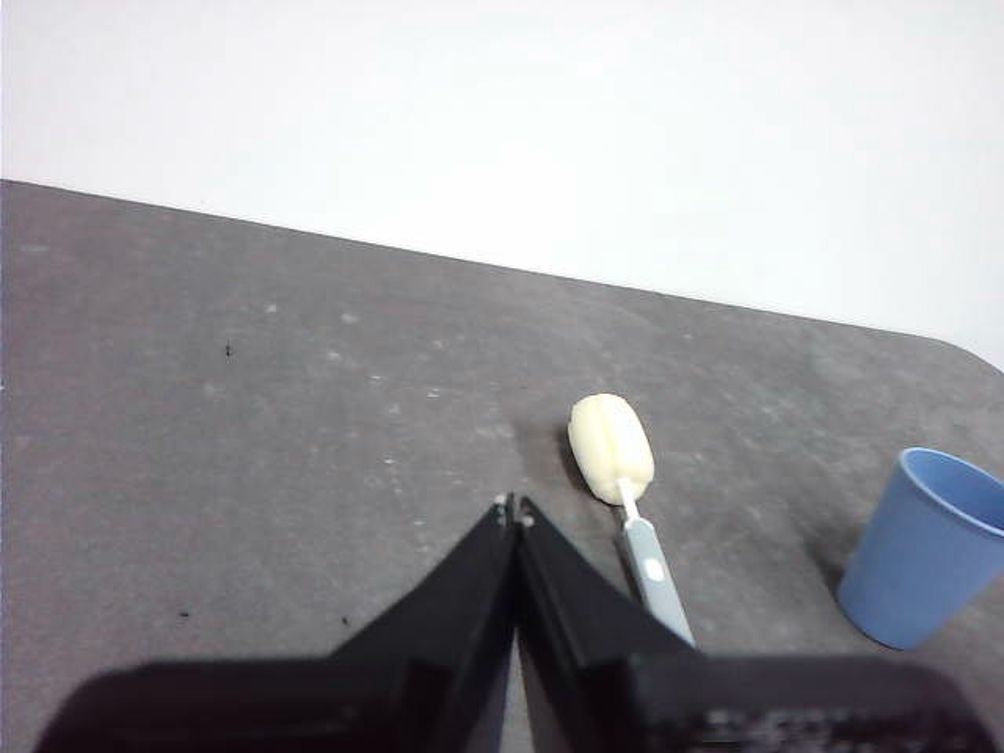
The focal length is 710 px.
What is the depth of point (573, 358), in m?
0.694
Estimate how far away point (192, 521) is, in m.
0.381
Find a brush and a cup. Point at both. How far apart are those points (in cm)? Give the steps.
Brush: pixel (615, 455), depth ≈ 48.0 cm
Cup: pixel (926, 546), depth ≈ 41.5 cm
Gap across the image ≈ 17.6 cm
Depth gap = 48.0 - 41.5 = 6.5 cm
Total distance = sqrt(gap across the image^2 + depth gap^2) = sqrt(17.6^2 + 6.5^2) = 18.8 cm
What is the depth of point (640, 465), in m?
0.480
